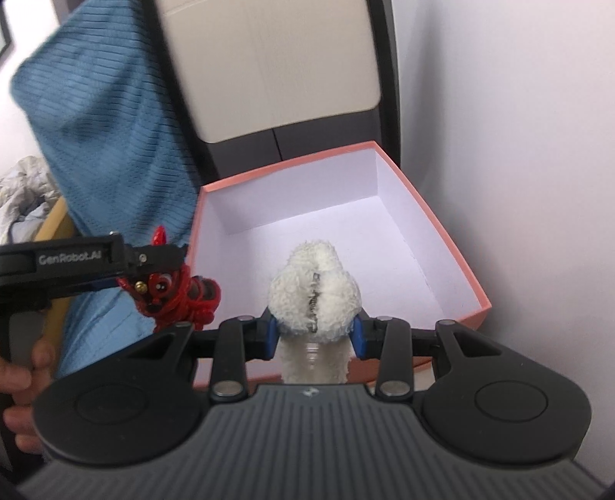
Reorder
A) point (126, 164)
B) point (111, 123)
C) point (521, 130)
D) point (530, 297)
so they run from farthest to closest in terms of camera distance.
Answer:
point (126, 164)
point (111, 123)
point (530, 297)
point (521, 130)

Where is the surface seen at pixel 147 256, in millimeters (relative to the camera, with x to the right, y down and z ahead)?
(-112, 12, 167)

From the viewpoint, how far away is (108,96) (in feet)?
1.087

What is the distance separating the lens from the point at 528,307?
325mm

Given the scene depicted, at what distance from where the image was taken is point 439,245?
299 mm

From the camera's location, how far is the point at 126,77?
32.0cm

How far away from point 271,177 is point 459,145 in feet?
1.146

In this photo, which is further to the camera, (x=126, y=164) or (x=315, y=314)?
(x=126, y=164)

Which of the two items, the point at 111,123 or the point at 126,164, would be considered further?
the point at 126,164

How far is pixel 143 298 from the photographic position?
181 millimetres

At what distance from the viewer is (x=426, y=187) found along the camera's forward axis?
2.144ft

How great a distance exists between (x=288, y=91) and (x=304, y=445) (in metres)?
0.422

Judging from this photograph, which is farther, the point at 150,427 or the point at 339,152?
the point at 339,152

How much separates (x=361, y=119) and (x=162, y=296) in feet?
1.321

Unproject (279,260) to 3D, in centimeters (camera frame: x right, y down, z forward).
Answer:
(-5.4, 3.5, 45.6)

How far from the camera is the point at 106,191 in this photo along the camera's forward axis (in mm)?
446

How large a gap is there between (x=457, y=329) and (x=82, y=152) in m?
0.626

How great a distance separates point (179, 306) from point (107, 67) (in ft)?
1.345

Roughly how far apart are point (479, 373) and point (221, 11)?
448 millimetres

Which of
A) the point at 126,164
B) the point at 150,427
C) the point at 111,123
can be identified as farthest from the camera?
the point at 126,164

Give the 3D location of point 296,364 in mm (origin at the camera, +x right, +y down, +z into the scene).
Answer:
(-7, 57, 119)

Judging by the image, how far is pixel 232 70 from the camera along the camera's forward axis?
1.131 feet

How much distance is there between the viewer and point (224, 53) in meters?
0.325
